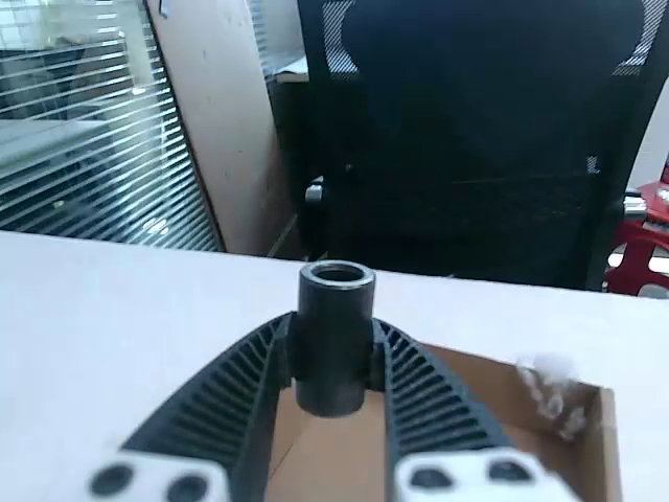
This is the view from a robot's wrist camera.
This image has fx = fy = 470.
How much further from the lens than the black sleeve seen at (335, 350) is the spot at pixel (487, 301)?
26.2 cm
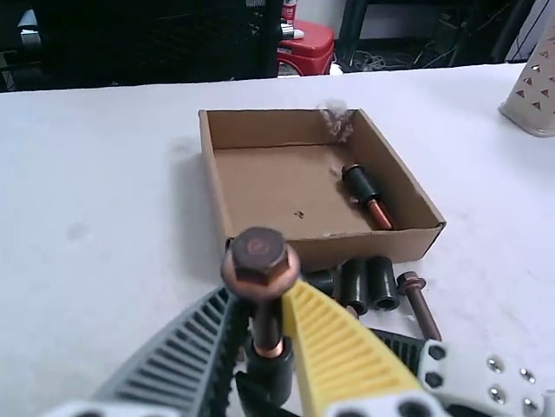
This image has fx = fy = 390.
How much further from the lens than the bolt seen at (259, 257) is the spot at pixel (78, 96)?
31.0 cm
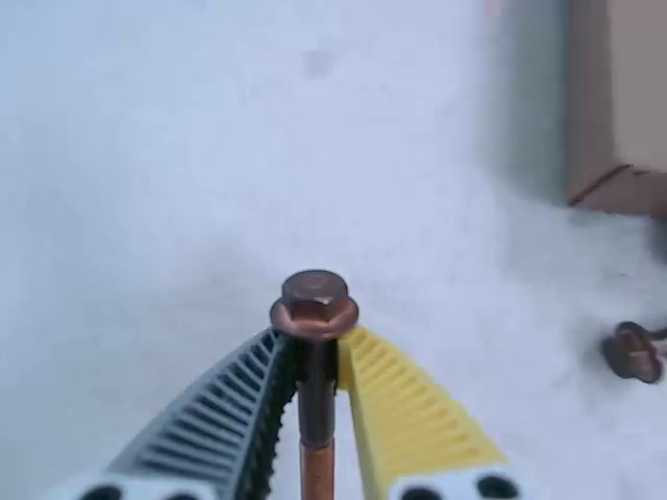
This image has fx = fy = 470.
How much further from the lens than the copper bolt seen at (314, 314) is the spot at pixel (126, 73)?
12.0 cm
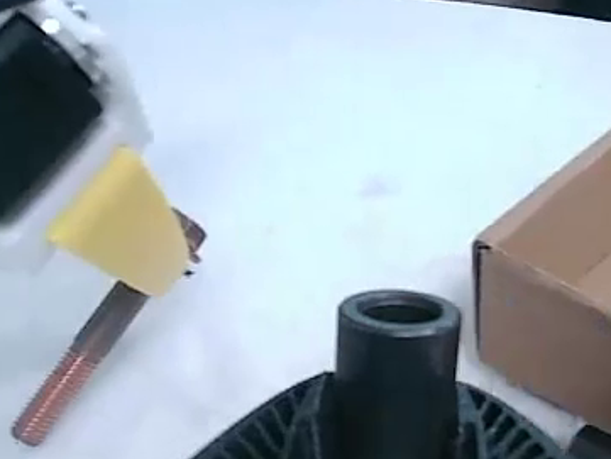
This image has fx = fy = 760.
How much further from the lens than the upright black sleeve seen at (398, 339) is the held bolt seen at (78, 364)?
12.4 cm
